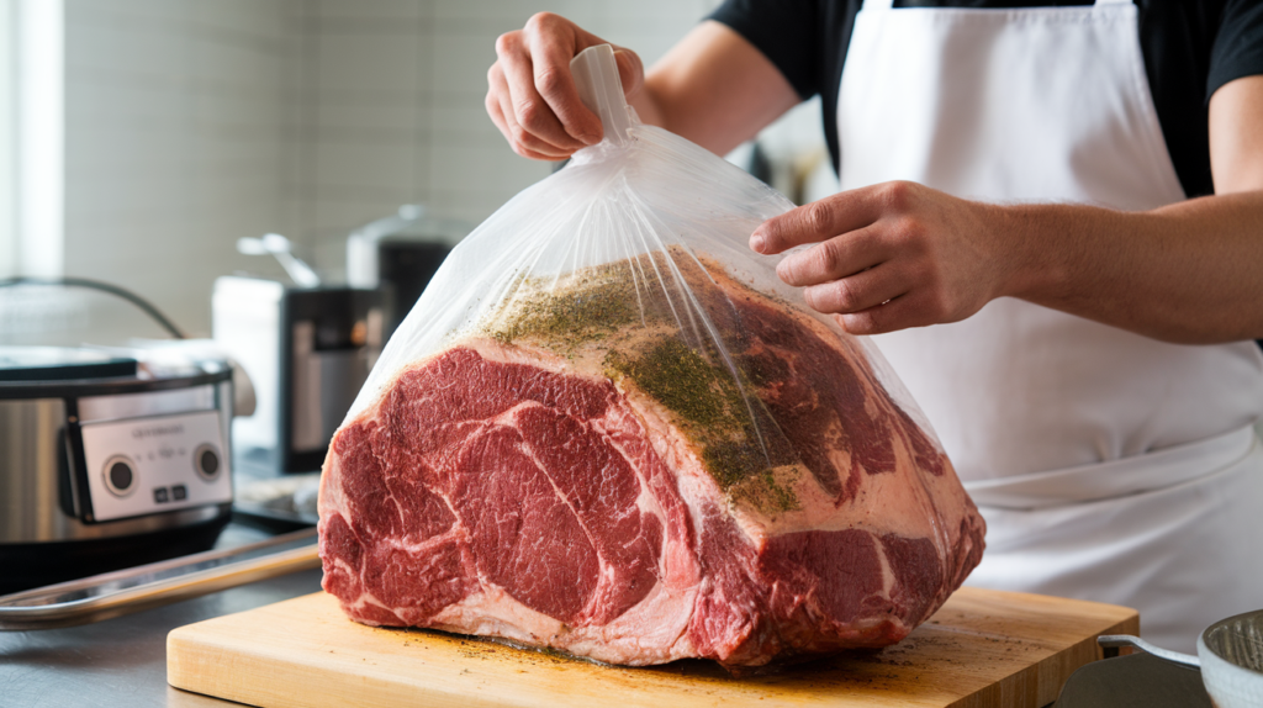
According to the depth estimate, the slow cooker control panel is 5 feet from the camera.
